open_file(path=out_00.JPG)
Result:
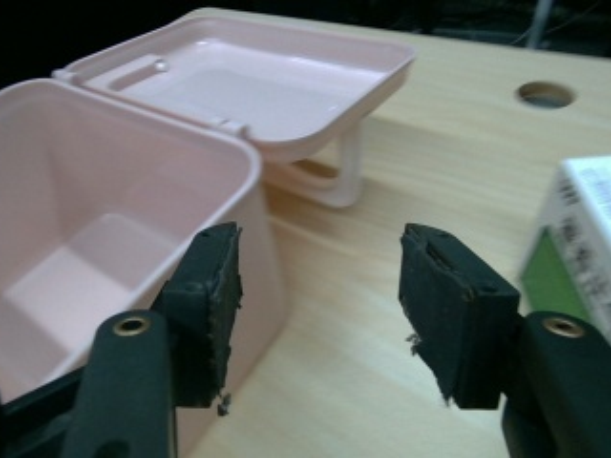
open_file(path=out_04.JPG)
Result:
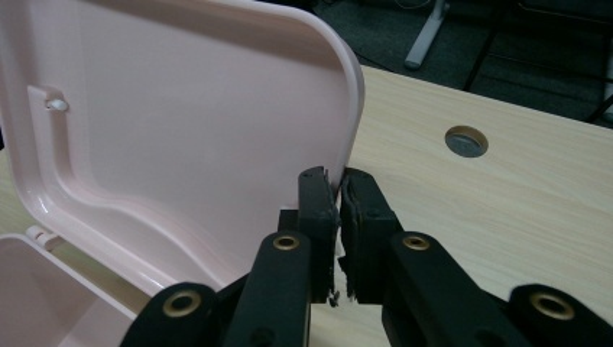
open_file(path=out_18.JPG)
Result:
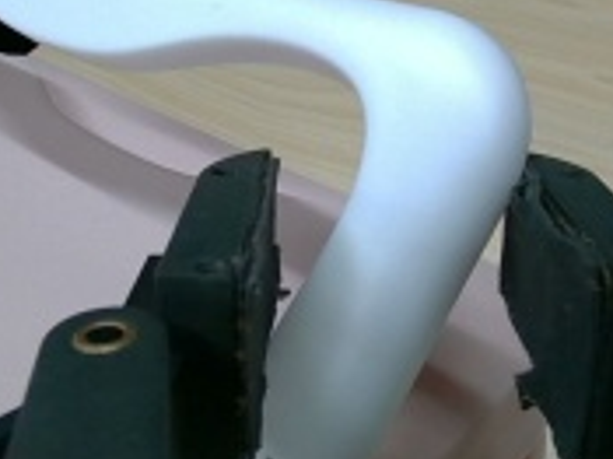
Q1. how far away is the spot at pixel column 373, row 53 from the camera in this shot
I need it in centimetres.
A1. 9.1

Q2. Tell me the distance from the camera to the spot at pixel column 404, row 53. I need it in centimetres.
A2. 8.9

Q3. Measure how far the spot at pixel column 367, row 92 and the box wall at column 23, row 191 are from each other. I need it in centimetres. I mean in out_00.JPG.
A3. 25.5

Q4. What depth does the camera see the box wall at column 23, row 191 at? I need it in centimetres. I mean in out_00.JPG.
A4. 29.5

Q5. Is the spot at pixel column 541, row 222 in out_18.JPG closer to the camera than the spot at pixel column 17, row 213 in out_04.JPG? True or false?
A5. true

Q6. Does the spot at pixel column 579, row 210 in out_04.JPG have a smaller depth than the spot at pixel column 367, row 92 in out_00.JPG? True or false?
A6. false

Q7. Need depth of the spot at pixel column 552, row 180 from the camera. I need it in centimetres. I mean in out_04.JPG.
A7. 34.2

